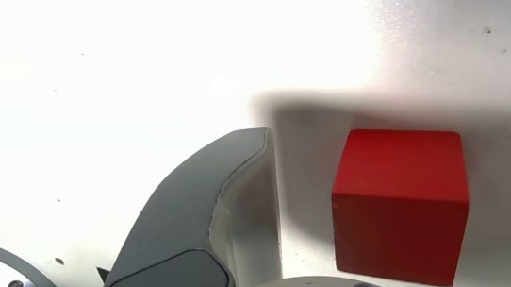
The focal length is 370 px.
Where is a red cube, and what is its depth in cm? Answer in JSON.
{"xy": [400, 189], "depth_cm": 10.7}
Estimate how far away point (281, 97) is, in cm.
14.8
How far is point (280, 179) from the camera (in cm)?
17.6
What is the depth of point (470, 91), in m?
0.12
